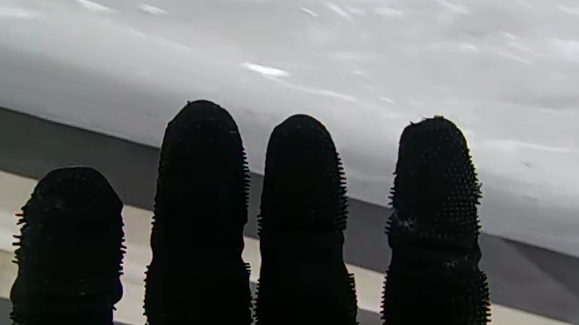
**Question:** What's the distance from my viewpoint to the point at x=311, y=105?
**Answer:** 27.1 cm.

**Question:** If I'm looking through this camera, how far away is the point at x=500, y=53?
**Answer:** 18.3 cm.

**Question:** Depth reading at the point at x=29, y=86?
**Answer:** 34.8 cm.

**Question:** For my depth test, please say which of the point at x=383, y=151 and the point at x=465, y=37 is the farther object.
**Answer:** The point at x=383, y=151.

